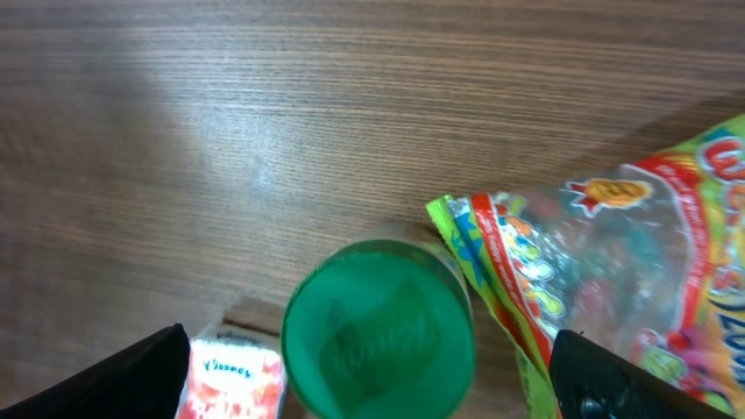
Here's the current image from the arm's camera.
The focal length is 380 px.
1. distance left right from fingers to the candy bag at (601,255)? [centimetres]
right by 9.6
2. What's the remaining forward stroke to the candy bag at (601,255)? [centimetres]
6.2
